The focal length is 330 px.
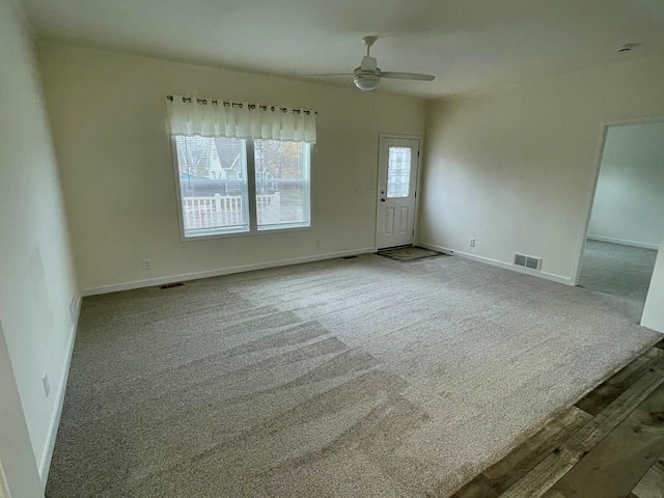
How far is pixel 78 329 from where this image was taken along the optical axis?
3068 mm

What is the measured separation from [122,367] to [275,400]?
1261 millimetres

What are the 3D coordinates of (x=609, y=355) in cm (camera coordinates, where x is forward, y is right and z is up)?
(273, 227, -87)

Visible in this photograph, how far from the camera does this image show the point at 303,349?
9.16 ft

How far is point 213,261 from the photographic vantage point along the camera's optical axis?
15.0 feet

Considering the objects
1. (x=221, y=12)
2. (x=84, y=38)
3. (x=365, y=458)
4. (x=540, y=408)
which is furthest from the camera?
(x=84, y=38)

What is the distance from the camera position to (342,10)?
2.50 metres

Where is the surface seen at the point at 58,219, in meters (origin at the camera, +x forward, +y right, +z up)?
(3.04, -2.49, 0.27)

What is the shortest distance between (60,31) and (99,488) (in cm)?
365

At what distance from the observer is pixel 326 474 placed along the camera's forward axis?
5.42 ft

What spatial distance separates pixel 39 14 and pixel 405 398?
402cm

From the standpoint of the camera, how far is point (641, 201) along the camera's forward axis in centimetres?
652

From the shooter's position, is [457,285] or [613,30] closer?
[613,30]

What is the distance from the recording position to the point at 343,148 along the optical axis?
17.3ft

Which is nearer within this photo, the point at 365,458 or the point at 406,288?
the point at 365,458

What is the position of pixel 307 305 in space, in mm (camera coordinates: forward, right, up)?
(3691, -270, -626)

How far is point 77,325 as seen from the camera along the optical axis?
313cm

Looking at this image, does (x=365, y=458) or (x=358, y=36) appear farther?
(x=358, y=36)

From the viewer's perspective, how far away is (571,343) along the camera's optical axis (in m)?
2.90

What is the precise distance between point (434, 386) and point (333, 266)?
9.83ft

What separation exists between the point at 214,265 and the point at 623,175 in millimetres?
8022

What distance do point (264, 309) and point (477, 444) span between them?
2.33m

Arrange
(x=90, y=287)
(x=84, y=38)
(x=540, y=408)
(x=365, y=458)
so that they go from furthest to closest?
(x=90, y=287), (x=84, y=38), (x=540, y=408), (x=365, y=458)
